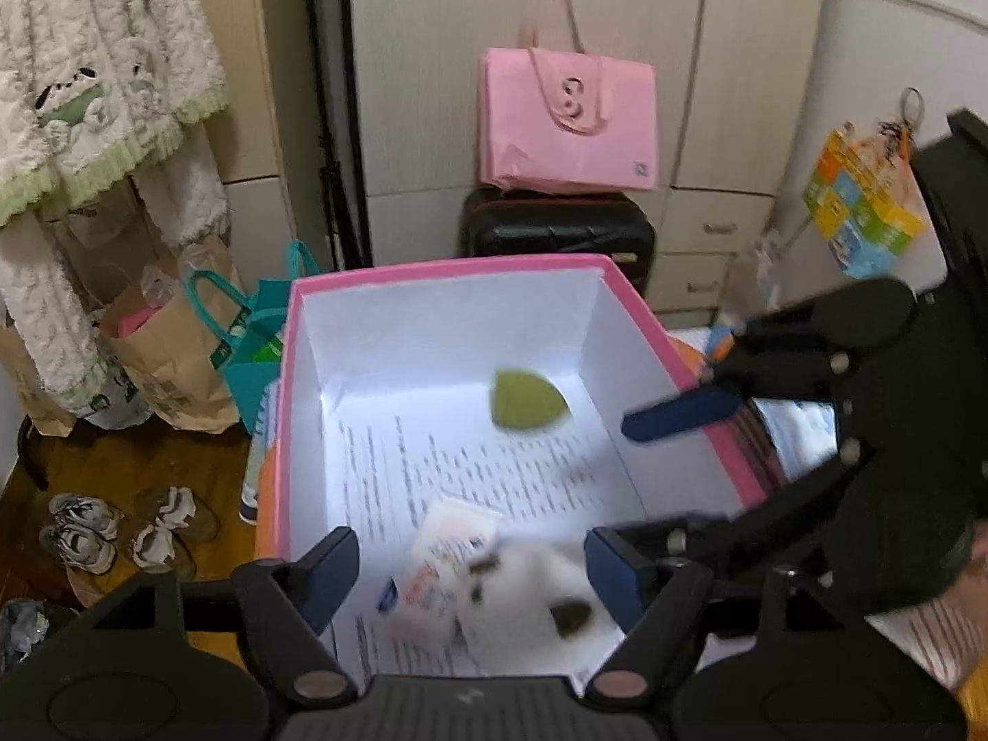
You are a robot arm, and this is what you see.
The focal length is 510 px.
Prompt: width of the green sponge?
Response: 2.1 inches

Prompt: What depth would a depth sensor at the camera report for the green sponge?
Response: 14.1 inches

Prompt: Which one is more distant from the lens: the black suitcase or the box at 394,354?
Response: the black suitcase

